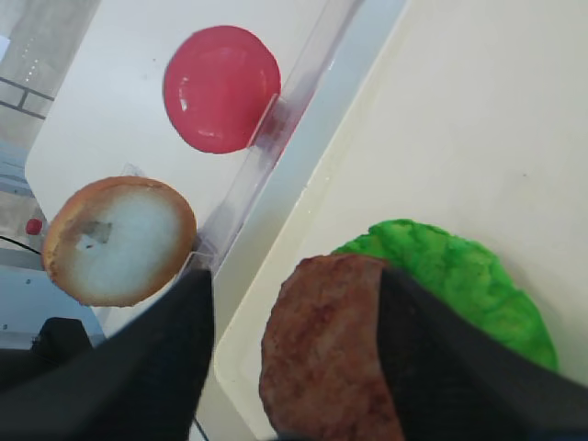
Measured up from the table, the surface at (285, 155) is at 0.019 m.
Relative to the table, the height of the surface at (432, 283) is 0.020 m.
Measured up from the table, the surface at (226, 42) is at 0.061 m.
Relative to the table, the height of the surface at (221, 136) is 0.036 m.
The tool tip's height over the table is 0.113 m.
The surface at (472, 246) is 0.020 m above the table.
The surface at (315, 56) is 0.000 m above the table.
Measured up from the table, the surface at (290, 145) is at 0.019 m.
